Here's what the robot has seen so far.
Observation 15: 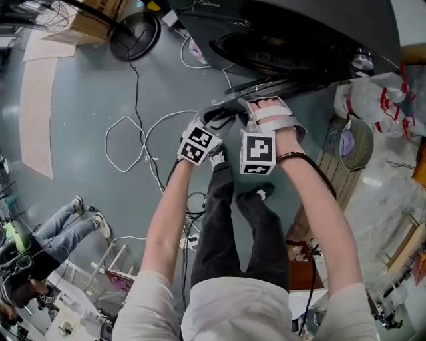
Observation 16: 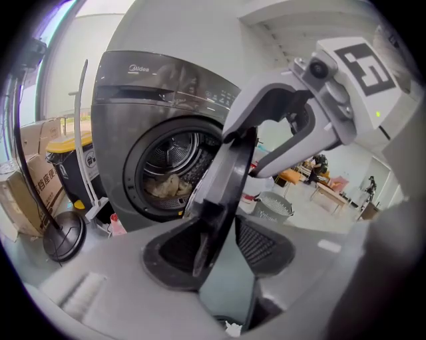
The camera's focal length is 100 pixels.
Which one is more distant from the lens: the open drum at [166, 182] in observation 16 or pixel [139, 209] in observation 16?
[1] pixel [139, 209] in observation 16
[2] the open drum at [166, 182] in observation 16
[2] the open drum at [166, 182] in observation 16
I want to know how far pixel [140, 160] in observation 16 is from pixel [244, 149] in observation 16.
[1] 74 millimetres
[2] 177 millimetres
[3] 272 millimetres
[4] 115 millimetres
[3] 272 millimetres
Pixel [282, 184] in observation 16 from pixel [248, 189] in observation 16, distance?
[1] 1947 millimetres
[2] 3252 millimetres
[1] 1947 millimetres
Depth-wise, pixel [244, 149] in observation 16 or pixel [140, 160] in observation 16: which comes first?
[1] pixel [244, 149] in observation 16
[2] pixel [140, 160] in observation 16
[1] pixel [244, 149] in observation 16
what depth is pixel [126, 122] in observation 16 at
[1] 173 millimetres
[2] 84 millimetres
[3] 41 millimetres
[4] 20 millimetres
[1] 173 millimetres
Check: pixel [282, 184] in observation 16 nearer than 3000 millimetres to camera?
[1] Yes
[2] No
[1] Yes
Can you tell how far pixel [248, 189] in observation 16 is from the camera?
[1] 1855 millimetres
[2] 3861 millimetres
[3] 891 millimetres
[3] 891 millimetres
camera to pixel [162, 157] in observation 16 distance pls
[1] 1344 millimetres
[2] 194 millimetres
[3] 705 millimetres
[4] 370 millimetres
[3] 705 millimetres
